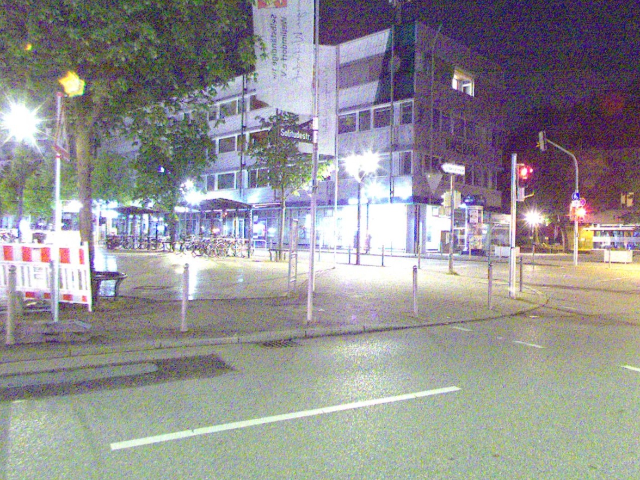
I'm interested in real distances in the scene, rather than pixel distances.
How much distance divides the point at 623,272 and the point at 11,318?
21111 millimetres

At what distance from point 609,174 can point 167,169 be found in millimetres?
42483

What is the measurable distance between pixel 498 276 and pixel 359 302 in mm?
9074

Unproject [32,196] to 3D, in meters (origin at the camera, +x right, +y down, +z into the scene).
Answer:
(-28.63, -4.27, 55.93)

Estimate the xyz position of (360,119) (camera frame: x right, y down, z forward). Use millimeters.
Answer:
(3192, -9158, 42094)

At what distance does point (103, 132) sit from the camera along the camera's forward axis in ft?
35.1

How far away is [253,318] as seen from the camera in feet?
27.8

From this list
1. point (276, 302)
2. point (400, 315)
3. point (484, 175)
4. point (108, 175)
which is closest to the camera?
point (400, 315)

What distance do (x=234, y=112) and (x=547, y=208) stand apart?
30.5m

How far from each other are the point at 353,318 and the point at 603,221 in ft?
173

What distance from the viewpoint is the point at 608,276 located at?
62.2 feet

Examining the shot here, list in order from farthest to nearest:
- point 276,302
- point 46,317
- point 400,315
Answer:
point 276,302 → point 400,315 → point 46,317

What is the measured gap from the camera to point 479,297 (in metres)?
11.7

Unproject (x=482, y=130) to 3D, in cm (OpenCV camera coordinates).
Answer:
(1426, -922, 4576)

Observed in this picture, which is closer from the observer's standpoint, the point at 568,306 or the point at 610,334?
the point at 610,334

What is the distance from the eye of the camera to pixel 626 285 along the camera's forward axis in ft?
51.8

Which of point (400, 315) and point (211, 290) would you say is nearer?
point (400, 315)

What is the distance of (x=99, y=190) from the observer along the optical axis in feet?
123

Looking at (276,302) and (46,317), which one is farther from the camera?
(276,302)

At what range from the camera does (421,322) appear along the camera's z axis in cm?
878

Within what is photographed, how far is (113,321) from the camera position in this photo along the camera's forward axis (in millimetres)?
7941

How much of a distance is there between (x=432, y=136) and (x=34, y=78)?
110 ft

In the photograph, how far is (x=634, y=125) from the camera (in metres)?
63.2
